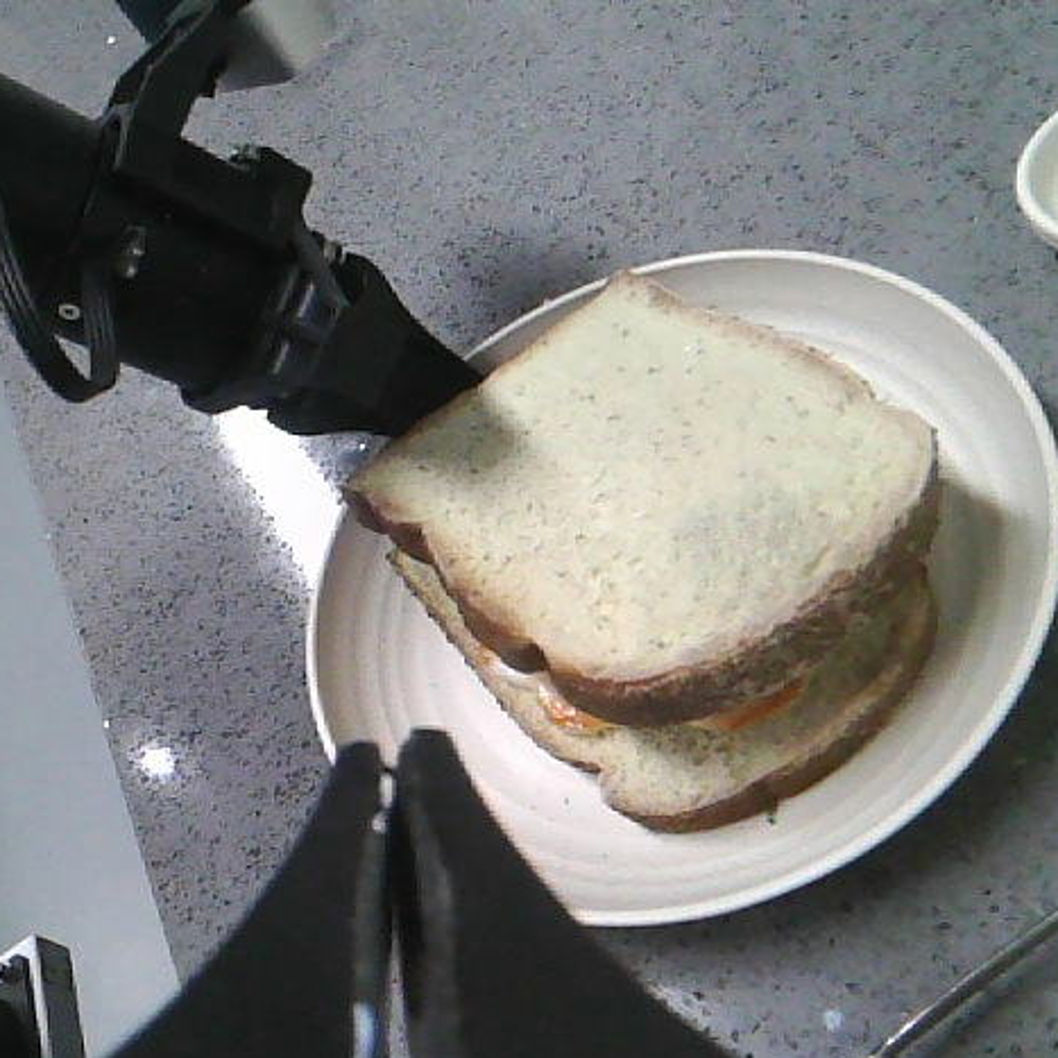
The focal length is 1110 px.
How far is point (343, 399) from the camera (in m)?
0.313
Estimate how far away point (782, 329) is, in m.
0.329
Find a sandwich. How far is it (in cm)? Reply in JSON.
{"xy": [667, 526], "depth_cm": 25.9}
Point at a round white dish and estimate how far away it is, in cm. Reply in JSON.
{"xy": [384, 669], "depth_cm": 33.1}
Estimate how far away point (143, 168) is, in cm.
27.1
